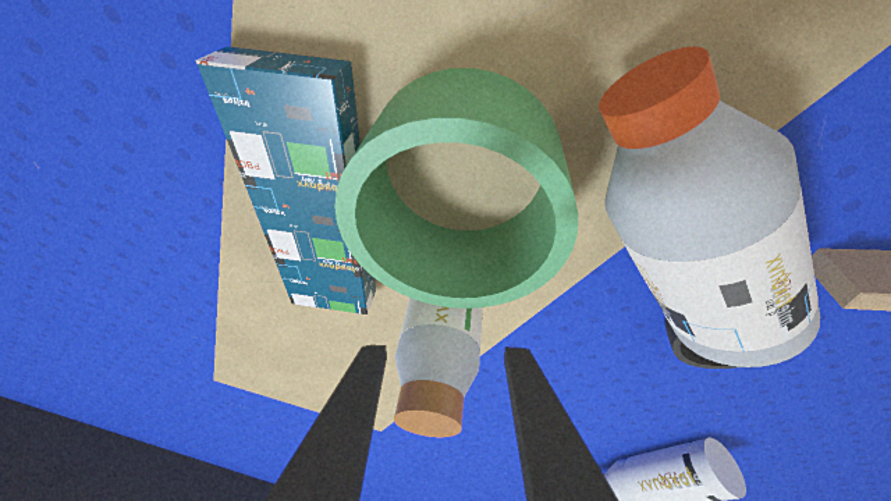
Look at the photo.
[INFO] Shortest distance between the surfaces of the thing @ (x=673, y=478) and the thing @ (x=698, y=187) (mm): 232 mm
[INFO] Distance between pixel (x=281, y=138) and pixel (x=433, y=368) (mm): 117 mm
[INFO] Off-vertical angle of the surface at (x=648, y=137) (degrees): 63°
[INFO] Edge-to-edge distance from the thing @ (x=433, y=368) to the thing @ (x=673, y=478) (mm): 291 mm
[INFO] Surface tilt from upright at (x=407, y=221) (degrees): 0°
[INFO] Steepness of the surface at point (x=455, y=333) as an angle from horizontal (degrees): 89°
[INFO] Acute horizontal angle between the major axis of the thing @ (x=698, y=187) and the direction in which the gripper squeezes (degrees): 51°
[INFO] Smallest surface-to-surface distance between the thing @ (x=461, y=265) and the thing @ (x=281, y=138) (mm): 4 mm
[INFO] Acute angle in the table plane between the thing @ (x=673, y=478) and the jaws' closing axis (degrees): 62°
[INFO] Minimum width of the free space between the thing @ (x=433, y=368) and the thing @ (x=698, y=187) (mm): 76 mm
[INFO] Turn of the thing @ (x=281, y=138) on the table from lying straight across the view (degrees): 86°
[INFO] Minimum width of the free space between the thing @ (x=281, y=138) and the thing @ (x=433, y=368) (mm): 29 mm
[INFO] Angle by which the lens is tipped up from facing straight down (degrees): 44°
